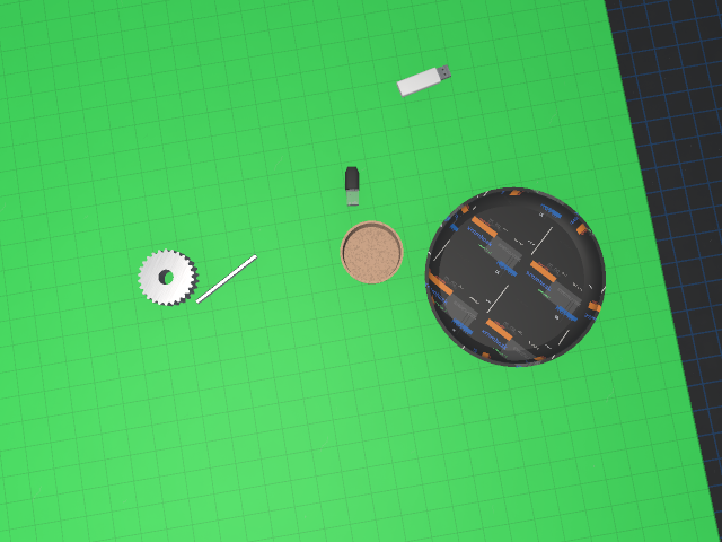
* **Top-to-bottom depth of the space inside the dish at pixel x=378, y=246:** 1.7 centimeters
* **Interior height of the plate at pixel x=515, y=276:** 1.7 centimeters
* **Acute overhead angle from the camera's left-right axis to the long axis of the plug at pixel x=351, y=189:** 88 degrees
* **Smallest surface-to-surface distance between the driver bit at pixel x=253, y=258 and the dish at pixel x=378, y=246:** 8.1 centimeters
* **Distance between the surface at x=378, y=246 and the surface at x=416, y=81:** 16.7 centimeters
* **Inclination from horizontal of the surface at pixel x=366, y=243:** 0 degrees
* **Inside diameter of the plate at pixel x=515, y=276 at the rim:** 16.2 centimeters
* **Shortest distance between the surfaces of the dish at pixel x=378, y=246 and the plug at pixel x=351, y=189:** 2.0 centimeters
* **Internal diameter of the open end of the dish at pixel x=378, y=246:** 5.5 centimeters
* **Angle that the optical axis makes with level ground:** 85 degrees
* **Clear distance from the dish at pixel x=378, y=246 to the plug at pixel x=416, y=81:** 12.9 centimeters
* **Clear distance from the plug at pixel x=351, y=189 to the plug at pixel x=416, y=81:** 8.4 centimeters
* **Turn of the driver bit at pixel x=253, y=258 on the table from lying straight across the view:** 38 degrees
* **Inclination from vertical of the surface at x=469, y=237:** 90 degrees
